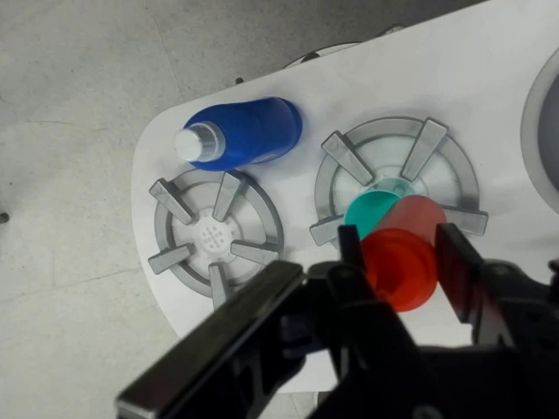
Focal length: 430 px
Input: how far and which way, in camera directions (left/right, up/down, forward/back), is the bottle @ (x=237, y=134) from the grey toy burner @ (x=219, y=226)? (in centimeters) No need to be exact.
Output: 4 right, 6 up, 12 back
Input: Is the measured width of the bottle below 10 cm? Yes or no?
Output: yes
